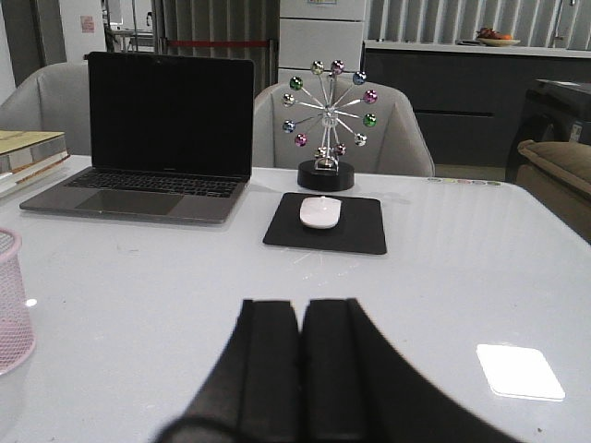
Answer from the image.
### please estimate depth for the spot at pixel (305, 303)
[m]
0.474 m

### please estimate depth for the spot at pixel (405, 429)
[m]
0.072 m

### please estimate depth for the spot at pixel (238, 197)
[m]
0.726 m

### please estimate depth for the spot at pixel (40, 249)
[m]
0.561 m

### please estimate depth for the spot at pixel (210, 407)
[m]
0.078 m

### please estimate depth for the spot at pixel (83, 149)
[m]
1.214 m

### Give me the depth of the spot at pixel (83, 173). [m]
0.803 m

